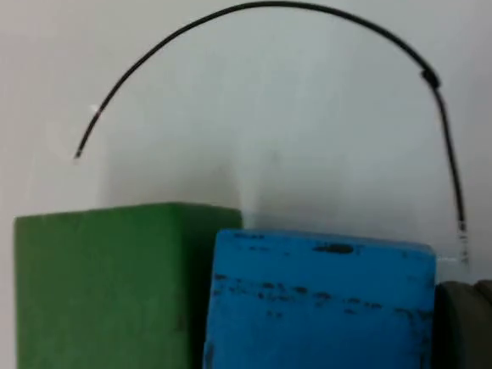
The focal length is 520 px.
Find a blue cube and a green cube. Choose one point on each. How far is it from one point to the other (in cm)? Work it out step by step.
Blue cube: pixel (322, 309), depth ≈ 11.2 cm
Green cube: pixel (102, 292), depth ≈ 12.9 cm
Offset in the image plane ≈ 5.3 cm
Depth offset = 12.9 − 11.2 = 1.7 cm
Straight-line distance = √(offset in the image plane² + depth offset²) = √(5.3² + 1.7²) = 5.6 cm
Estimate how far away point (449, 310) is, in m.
0.108
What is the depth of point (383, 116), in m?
0.167
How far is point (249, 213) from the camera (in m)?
0.174
